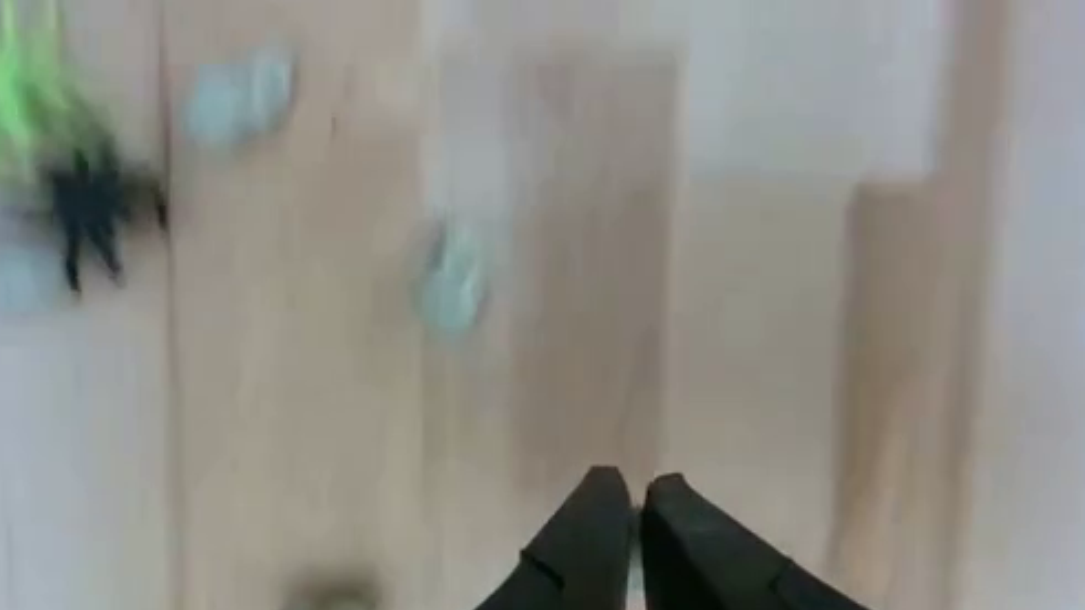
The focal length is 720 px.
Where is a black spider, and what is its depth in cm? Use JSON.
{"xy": [100, 195], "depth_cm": 12.3}
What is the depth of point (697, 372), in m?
0.127
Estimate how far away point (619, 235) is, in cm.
12.3
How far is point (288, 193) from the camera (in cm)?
12.4
